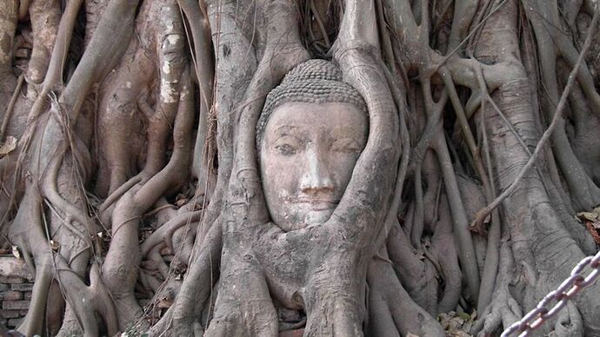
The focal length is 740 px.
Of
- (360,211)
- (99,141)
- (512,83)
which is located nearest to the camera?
(360,211)

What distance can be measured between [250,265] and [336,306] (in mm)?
467

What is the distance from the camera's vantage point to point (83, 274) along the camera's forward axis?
4141 mm

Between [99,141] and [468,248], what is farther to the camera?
[99,141]

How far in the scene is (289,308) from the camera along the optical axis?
3.40 m

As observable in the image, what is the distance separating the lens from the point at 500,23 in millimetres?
4258

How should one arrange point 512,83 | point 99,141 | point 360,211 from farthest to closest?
1. point 99,141
2. point 512,83
3. point 360,211

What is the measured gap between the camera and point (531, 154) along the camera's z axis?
387 cm

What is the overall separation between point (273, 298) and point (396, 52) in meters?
1.57

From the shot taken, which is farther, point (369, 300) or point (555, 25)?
point (555, 25)

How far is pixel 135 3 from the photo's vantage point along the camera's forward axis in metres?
4.74

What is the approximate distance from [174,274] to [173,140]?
1.04 metres

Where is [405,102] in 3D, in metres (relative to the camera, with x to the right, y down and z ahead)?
(0.58, -0.36, 4.04)

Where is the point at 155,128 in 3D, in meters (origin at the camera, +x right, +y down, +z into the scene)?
(-0.91, -0.25, 4.64)

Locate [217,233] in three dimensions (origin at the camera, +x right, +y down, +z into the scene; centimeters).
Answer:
(-41, 32, 371)

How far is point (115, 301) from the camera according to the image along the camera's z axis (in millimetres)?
4062

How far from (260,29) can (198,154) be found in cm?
87

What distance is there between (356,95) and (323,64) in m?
0.28

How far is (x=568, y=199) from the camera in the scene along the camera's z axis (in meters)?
3.97

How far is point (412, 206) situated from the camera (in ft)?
13.1

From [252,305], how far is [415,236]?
1042 mm

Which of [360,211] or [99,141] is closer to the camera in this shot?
[360,211]

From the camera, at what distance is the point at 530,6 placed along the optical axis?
4.28 metres
